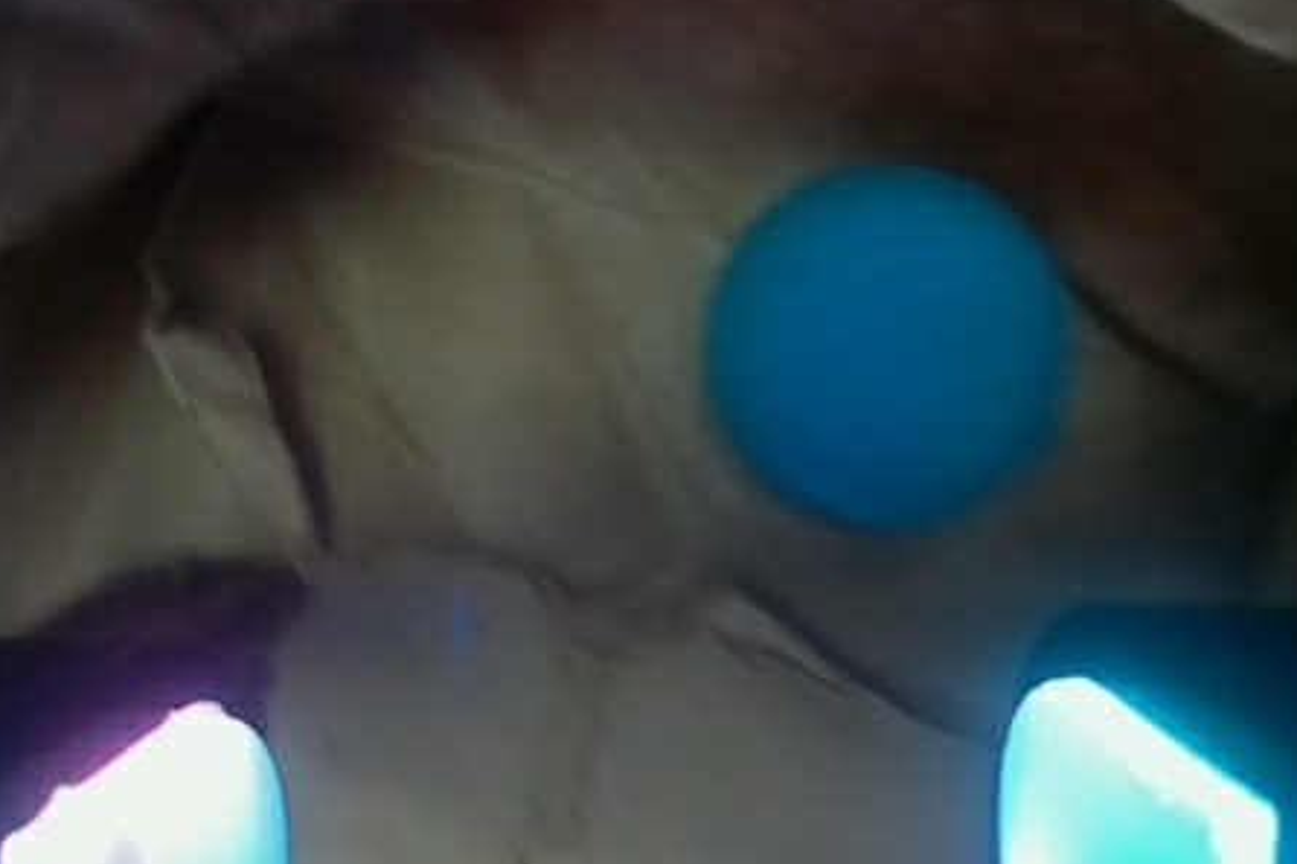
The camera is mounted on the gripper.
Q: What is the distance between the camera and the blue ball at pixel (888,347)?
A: 104 millimeters
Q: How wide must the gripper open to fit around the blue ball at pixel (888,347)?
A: 40 millimeters
